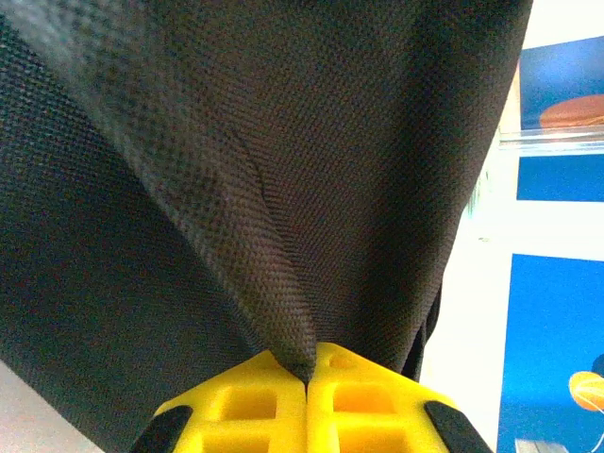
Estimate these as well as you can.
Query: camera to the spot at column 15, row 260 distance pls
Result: About 9.5 centimeters.
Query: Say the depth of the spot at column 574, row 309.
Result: About 67.4 centimeters.
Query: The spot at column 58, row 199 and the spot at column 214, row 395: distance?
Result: About 6.3 centimeters.
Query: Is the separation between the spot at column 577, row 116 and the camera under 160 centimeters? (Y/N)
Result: Y.
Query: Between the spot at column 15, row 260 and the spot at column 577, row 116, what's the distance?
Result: About 84.8 centimeters.
